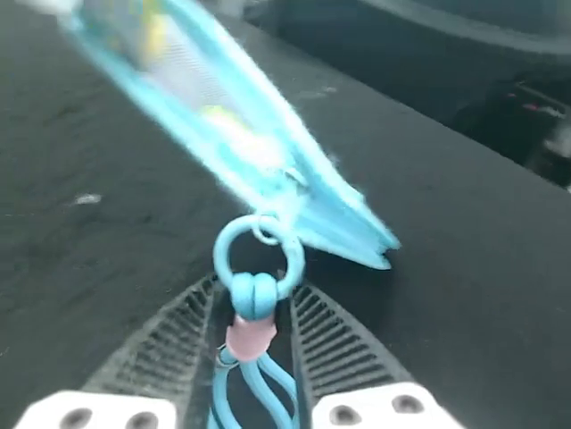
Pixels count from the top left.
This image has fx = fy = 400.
From where the picture was taken, the point at (121, 275) is about 0.239m away.
The point at (412, 247) and the point at (434, 122) differ in depth, and the closer of them is the point at (412, 247).
As far as I can tell, the point at (517, 370) is 0.251m from the camera.
The point at (60, 270) has a depth from the camera of 0.234m.
Measured point to point, the point at (517, 370) and the point at (412, 247) are 0.100m apart.
